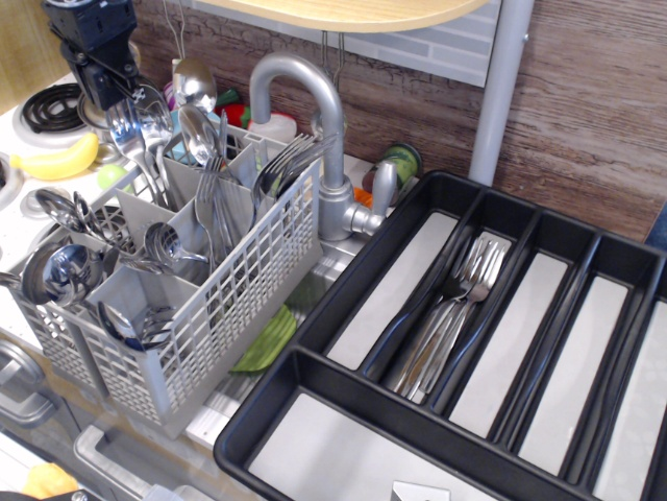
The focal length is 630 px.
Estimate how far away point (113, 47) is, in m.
0.462
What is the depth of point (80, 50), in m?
0.461
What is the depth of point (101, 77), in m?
0.473
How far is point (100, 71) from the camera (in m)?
0.469
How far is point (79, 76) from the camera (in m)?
0.498
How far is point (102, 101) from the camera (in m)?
0.498
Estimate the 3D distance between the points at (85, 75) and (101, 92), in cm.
3.1
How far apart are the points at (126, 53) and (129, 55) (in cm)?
0.3
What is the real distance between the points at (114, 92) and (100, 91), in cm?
2.4
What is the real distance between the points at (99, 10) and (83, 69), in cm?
6.9
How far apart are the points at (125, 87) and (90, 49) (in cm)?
3.5
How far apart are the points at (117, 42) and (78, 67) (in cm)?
4.8
